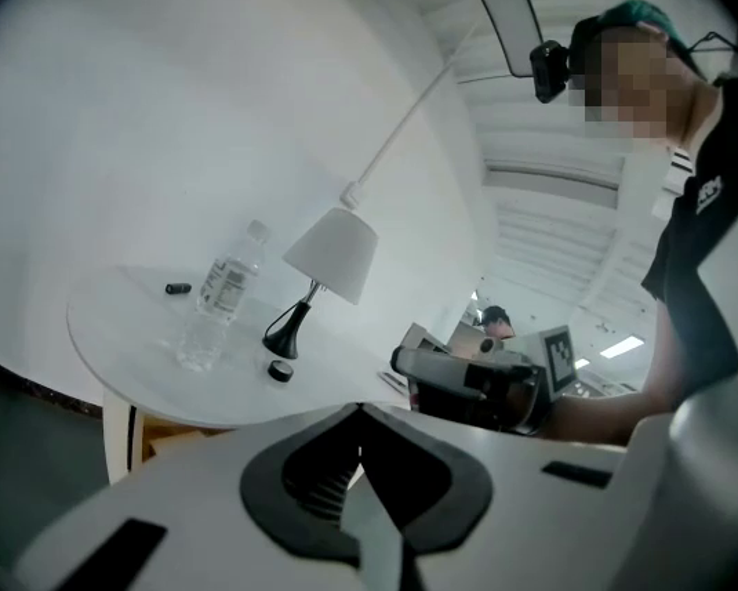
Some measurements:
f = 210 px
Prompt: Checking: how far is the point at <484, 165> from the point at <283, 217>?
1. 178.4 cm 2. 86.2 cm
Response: 1

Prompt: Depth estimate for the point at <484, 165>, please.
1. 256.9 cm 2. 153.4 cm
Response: 2

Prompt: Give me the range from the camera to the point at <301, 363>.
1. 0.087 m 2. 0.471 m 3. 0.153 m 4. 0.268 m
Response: 2

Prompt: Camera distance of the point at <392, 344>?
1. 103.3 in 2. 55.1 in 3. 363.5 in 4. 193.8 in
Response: 2

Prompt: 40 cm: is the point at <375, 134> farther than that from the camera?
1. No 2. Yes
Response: 2

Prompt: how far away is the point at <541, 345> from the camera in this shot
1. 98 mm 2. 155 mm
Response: 2

